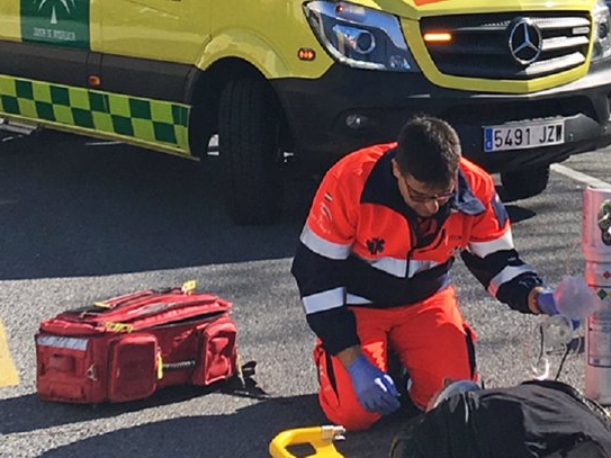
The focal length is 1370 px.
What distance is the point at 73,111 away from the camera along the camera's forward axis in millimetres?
7435

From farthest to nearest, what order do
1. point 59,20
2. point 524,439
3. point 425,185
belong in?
point 59,20, point 425,185, point 524,439

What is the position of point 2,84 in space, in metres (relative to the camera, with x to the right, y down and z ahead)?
(-1.72, -0.82, 7.81)

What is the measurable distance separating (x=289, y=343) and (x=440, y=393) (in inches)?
57.7

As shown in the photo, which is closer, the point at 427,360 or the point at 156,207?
the point at 427,360

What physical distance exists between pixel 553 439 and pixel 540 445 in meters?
0.04

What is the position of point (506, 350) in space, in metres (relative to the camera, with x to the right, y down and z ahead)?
(0.76, 0.46, 5.16)

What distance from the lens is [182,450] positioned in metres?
4.32

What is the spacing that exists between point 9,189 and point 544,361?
13.7 ft

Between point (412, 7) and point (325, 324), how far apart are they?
2.41 metres

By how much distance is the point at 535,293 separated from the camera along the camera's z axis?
4.41 metres

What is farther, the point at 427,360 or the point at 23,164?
the point at 23,164

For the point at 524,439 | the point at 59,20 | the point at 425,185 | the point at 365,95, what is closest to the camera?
the point at 524,439

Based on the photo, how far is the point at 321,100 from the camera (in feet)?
20.7

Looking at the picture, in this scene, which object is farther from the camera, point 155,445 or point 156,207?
point 156,207

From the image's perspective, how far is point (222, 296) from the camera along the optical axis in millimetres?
5871

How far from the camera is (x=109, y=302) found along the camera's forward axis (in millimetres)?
4906

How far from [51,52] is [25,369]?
2.85m

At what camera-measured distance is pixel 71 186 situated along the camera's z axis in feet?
26.1

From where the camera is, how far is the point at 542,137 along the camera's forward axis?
6.50 m

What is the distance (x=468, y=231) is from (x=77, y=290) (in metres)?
2.11

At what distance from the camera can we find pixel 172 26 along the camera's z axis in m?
6.81

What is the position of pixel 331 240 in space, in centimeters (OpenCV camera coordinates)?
(8, 4, 432)
